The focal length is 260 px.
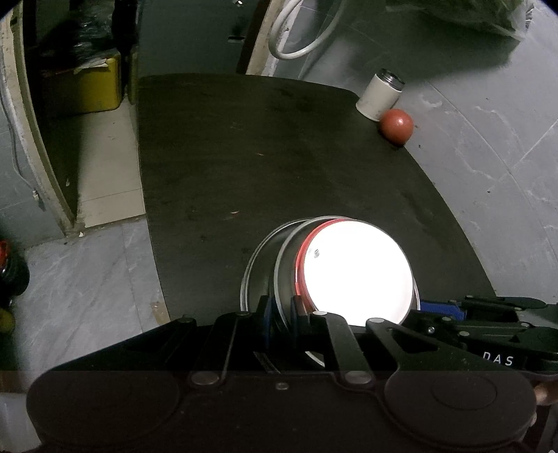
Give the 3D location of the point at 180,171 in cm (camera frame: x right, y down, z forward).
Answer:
(-11.1, -7.4, 26.0)

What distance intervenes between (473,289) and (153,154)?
1.625 ft

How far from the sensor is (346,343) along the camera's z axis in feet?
0.254

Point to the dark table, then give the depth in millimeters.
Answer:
(244, 157), 302 millimeters

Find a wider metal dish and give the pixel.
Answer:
(253,268)

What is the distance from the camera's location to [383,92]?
43.6 cm

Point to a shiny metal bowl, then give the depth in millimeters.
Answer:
(284,279), 166 millimeters

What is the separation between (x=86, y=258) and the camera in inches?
32.61

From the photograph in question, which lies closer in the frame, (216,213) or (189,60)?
(216,213)

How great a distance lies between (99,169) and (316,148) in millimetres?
1192

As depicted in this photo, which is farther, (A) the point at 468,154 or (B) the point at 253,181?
(A) the point at 468,154

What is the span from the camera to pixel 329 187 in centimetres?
32.5

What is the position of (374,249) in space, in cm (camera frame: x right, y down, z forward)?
(6.6, 0.7, 18.3)

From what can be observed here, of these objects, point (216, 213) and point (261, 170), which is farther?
point (261, 170)

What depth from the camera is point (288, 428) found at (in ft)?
0.136

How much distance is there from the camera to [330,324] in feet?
0.307

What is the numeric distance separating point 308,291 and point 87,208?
3.907ft

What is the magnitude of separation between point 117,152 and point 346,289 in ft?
4.576

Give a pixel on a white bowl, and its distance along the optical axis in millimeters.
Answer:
[356,272], 174 millimeters

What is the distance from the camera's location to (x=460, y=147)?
379 millimetres

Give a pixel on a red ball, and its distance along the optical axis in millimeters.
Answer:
(397,126), 428 millimeters

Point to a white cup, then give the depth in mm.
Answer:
(378, 96), 445 mm

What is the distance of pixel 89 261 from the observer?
2.718 feet
